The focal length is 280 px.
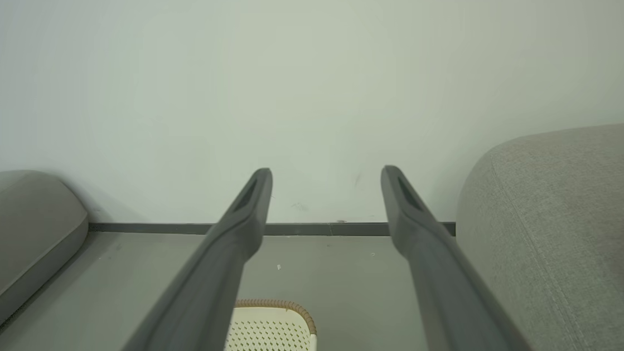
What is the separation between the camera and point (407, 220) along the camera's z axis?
0.08m

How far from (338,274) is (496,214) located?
0.42 metres

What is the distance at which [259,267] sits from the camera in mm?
742

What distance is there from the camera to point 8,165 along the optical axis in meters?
1.00

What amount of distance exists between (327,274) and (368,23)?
0.54 metres

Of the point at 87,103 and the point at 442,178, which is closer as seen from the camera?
the point at 442,178

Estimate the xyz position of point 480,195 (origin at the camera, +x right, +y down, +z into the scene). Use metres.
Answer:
(0.222, 0.026, 0.366)

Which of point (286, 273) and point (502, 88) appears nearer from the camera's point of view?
point (502, 88)

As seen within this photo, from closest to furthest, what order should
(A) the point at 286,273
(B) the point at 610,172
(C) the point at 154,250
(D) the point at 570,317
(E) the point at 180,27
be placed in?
(D) the point at 570,317 → (B) the point at 610,172 → (E) the point at 180,27 → (A) the point at 286,273 → (C) the point at 154,250

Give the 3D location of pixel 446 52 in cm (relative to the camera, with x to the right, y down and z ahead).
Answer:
(21.8, -19.9, 44.1)

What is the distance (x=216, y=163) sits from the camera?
719 millimetres

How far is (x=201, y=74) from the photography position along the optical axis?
1.895 feet

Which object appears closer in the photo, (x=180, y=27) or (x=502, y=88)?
(x=502, y=88)

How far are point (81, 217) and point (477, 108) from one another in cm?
123.0

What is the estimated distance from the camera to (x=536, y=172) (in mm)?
310

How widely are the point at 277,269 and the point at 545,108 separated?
2.130 feet

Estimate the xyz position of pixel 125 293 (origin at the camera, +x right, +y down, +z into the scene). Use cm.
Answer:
(-51.9, 33.1, 77.6)

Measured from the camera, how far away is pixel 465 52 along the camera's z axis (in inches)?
17.10

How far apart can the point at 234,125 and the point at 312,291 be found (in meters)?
0.42

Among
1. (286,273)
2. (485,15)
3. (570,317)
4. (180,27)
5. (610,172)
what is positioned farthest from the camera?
(286,273)

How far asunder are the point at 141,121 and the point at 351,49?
553 mm

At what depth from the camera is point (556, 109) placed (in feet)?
1.47

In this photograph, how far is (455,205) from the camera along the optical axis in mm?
615
